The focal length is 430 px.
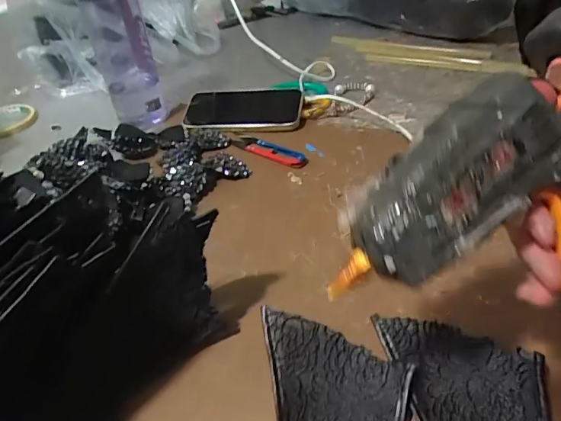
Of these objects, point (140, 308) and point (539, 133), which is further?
point (140, 308)

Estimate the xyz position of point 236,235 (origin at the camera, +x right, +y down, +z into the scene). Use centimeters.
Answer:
(-4.2, 2.4, 41.4)

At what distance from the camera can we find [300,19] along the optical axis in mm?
928

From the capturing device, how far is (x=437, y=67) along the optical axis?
0.656 metres

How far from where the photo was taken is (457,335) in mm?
285

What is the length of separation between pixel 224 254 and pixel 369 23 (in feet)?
2.104

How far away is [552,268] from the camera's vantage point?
8.27 inches

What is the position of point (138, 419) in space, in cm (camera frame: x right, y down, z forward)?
(-9.2, 13.5, 27.7)

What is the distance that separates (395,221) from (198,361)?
194 mm

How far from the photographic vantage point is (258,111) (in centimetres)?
60.8

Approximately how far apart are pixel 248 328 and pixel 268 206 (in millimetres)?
151

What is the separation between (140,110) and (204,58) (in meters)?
0.234

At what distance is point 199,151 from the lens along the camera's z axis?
1.699ft

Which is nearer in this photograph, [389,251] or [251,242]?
[389,251]

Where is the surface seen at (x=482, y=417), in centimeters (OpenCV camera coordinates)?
(12.4, 12.6, 26.1)

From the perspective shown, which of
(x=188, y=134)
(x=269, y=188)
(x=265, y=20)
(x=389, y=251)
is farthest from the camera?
(x=265, y=20)

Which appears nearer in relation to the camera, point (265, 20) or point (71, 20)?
point (71, 20)

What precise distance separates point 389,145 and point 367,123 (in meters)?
0.049

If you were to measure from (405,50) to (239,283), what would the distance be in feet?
1.727

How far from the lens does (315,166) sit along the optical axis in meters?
0.482

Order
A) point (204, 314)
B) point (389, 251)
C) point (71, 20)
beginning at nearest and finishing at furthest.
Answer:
1. point (389, 251)
2. point (204, 314)
3. point (71, 20)

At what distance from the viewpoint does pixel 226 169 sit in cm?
47.1

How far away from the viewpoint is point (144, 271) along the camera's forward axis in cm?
27.8
